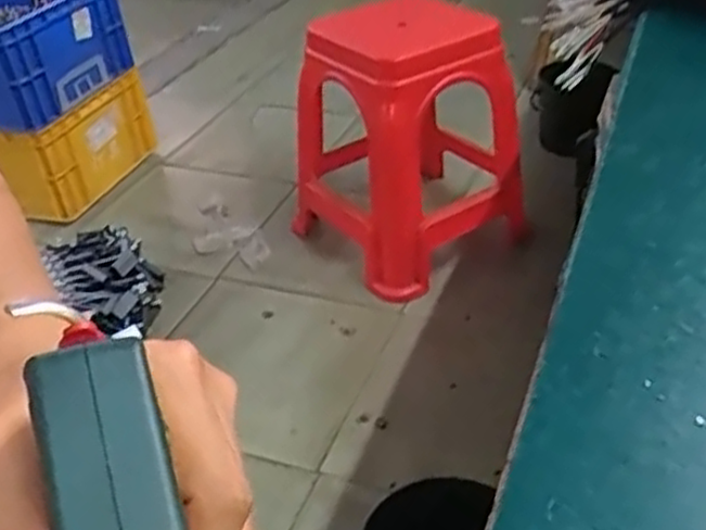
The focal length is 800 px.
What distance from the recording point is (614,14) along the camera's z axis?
0.719 m

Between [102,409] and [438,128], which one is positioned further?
[438,128]

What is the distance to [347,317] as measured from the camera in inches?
59.38

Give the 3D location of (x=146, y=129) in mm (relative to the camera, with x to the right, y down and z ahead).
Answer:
(-498, -326, 1937)

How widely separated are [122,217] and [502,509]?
1717 mm

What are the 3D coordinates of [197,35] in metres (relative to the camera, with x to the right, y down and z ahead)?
(-0.545, -0.807, 2.816)

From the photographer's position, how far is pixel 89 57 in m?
1.791

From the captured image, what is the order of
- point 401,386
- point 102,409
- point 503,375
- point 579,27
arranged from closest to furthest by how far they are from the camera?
point 102,409 < point 579,27 < point 503,375 < point 401,386

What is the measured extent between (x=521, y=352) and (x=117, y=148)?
3.549 ft

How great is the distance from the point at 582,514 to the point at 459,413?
104.6 cm

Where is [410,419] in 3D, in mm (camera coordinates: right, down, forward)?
(101, 270, 1398)

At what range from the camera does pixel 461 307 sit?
157.3cm

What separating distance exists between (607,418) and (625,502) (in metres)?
0.044

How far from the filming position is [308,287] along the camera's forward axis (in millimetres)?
1604

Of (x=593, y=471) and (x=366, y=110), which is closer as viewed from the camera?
(x=593, y=471)

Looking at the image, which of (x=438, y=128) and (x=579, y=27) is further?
(x=438, y=128)

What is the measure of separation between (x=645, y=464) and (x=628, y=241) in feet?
0.529

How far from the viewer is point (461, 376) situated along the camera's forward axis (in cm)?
136.3

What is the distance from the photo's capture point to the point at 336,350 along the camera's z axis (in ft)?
4.857

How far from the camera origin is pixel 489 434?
50.11 inches

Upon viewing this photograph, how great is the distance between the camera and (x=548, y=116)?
1834mm

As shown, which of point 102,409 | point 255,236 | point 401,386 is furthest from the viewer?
point 255,236

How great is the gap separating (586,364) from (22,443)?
0.809 ft
